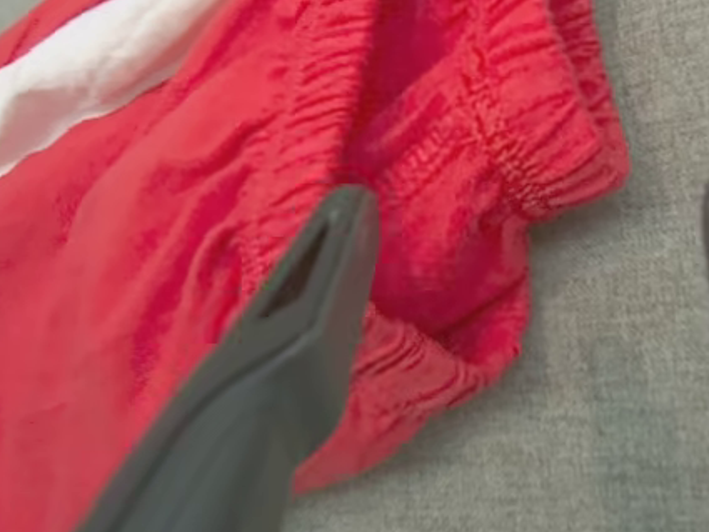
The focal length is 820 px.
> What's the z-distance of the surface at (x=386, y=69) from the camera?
~15.6 centimeters.
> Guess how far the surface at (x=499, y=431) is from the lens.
~15.8 centimeters.
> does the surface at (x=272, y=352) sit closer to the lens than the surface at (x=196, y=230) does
Yes.
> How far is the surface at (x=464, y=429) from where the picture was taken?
~16.4 centimeters.
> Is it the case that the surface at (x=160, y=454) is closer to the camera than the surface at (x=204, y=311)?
Yes.
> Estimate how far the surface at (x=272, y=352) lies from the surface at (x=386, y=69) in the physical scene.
~8.5 centimeters.
